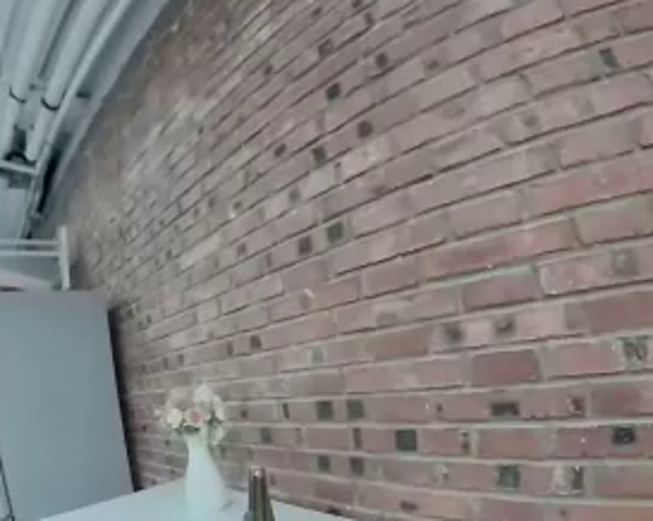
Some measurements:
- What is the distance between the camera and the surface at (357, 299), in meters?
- The z-distance from the camera to the surface at (357, 299) is 0.735m.
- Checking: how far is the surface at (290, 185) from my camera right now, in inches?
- Seen from the camera, the surface at (290, 185) lies at a depth of 34.7in.
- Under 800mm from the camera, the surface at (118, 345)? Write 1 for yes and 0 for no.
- 0
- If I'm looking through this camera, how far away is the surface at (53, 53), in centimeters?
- The distance between the lens and the surface at (53, 53) is 148.5cm.
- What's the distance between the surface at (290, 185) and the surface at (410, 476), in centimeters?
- The direct distance between the surface at (290, 185) and the surface at (410, 476) works out to 68.5cm.
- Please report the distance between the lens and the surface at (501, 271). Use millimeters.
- Along the camera's viewing axis, the surface at (501, 271) is 590mm out.
